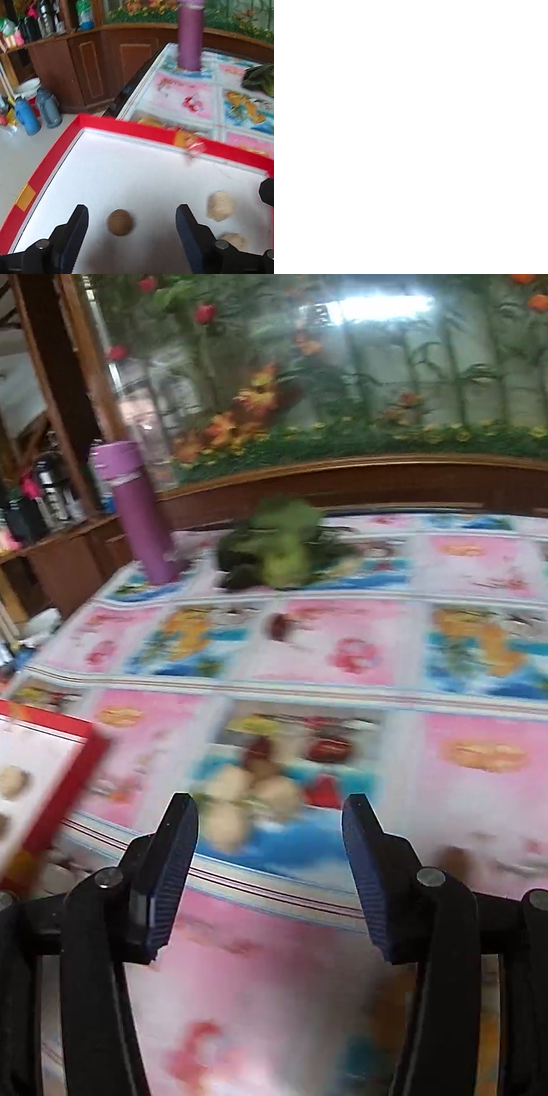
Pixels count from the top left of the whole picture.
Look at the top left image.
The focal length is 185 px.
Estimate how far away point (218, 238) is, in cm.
15.1
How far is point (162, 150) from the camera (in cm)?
22.0
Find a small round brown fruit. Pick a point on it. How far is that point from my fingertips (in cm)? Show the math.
Where the fingertips would meet: pixel (130, 210), depth ≈ 13.1 cm
Small round brown fruit: pixel (120, 222), depth ≈ 14.7 cm
Ahead = object depth − fingertip depth = 14.7 − 13.1 = 1.6 cm
Right of the fingertips ≈ -0.8 cm
Down from the fingertips ≈ 1.5 cm
Distance = √(ahead² + right² + down²) = √(1.6² + (-0.8)² + 1.5²) = 2.3 cm
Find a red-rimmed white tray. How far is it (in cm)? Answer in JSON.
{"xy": [121, 128], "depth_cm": 22.4}
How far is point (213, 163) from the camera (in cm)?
20.7
